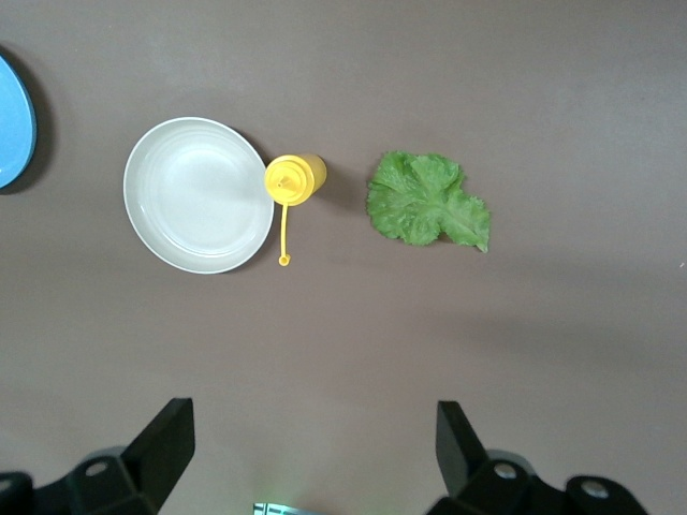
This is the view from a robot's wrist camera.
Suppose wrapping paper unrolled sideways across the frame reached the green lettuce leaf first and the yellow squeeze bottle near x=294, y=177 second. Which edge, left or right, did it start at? right
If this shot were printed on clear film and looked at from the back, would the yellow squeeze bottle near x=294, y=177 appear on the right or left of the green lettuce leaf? right
